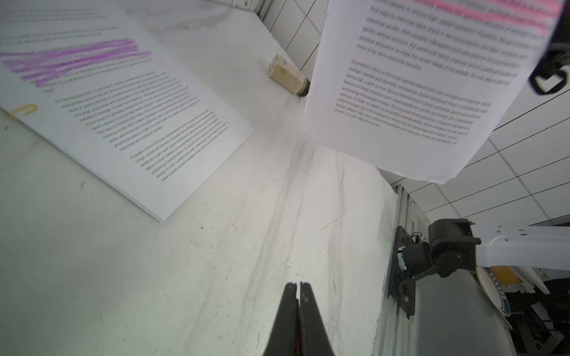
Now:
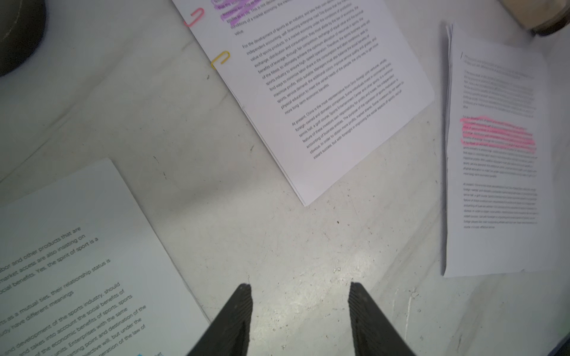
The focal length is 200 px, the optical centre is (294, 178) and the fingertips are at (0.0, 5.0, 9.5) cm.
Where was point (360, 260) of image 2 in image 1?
[233, 252]
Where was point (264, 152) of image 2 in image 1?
[101, 185]
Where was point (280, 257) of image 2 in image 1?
[143, 279]
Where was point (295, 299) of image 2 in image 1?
[171, 316]
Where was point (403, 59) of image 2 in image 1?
[222, 108]
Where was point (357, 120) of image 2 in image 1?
[197, 149]
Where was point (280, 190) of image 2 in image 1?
[130, 216]
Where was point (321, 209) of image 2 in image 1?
[180, 221]
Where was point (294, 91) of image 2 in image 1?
[127, 133]
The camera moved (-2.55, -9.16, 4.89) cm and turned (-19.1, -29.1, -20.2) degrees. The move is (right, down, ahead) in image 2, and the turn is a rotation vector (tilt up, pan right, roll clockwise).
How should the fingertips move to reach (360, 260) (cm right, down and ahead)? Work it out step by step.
In image 1: (233, 252)
Lens distortion: small
Without the rotation = (233, 252) rotated by (19.1, 29.1, 20.2) degrees = (328, 175)
Parallax in y = 175 - 260 = -85 px
Pixels from centre = 175 - 178 = -3 px
Depth = (focal length * move down - pixels from centre * move ahead) / parallax = (200 * (-9.16) - (-3) * 4.89) / (-85) = (-1832 - (-14.67)) / (-85) = -1817.33 / (-85) = 21.4 cm
Right of the camera ≈ 7.0 cm
Down from the camera ≈ 8.1 cm
From the fingertips = (right, down, depth) - fingertips = (7.0, 8.1, 21.4) - (0.0, 5.0, 9.5) = (7.0, 3.1, 11.9) cm
If I closed now, would that point be between the fingertips? no
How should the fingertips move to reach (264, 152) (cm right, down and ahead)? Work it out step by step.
In image 1: (101, 185)
Lens distortion: small
Without the rotation = (101, 185) rotated by (19.1, 29.1, 20.2) degrees = (250, 84)
Parallax in y = 84 - 152 = -68 px
Pixels from centre = 84 - 178 = -94 px
Depth = (focal length * move down - pixels from centre * move ahead) / parallax = (200 * (-9.16) - (-94) * 4.89) / (-68) = (-1832 - (-459.66)) / (-68) = -1372.34 / (-68) = 20.2 cm
Right of the camera ≈ -3.0 cm
Down from the camera ≈ -2.4 cm
From the fingertips = (right, down, depth) - fingertips = (-3.0, -2.4, 20.2) - (0.0, 5.0, 9.5) = (-3.0, -7.4, 10.7) cm
If I closed now, would that point be between the fingertips? no
